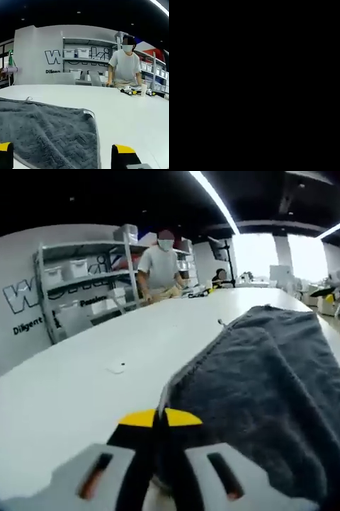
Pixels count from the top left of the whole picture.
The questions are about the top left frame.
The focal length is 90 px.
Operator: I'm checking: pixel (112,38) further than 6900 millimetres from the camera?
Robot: Nope
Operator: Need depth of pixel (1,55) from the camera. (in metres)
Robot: Pixel (1,55) sits about 2.739 metres away.
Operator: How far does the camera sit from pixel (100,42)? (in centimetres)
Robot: That's 241.9 centimetres.
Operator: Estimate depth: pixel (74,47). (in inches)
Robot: Maybe 106.8 inches.
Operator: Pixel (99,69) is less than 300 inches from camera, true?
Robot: Yep
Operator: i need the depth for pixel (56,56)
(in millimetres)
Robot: 2705 millimetres from the camera.
